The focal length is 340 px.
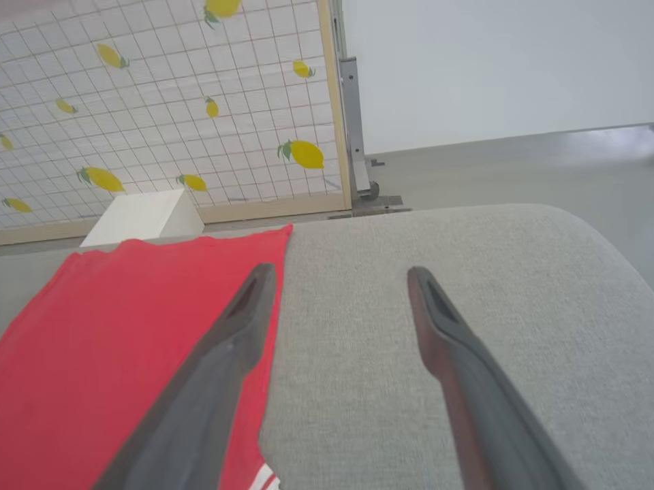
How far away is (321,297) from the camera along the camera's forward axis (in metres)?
0.357

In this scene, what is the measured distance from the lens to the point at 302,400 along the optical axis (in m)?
0.282

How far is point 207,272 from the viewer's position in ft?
1.340

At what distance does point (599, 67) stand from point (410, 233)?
3.117 ft

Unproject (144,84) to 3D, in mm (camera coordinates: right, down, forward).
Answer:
(-425, -378, 781)

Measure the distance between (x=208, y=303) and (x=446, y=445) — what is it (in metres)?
0.263

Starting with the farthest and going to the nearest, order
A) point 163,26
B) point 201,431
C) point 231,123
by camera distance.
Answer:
1. point 231,123
2. point 163,26
3. point 201,431

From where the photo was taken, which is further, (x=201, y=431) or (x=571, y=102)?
(x=571, y=102)

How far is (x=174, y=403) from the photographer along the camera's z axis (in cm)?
6.4

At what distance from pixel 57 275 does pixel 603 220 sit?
3.873 ft

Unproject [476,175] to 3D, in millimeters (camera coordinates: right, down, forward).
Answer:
(486, -226, 1078)

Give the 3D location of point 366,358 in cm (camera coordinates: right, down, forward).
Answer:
(3.6, 10.2, 30.2)

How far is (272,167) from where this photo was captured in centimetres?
93.6

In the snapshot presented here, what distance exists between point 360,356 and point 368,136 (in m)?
0.888

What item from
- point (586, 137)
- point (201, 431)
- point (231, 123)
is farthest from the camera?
point (586, 137)

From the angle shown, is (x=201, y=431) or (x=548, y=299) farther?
(x=548, y=299)

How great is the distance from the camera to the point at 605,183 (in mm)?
965

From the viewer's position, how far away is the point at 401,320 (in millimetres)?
325

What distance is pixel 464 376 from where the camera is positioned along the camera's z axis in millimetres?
74

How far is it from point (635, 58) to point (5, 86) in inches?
64.43

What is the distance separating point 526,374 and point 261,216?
0.887 meters

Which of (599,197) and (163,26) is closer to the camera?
(163,26)

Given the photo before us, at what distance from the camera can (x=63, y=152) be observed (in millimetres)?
908
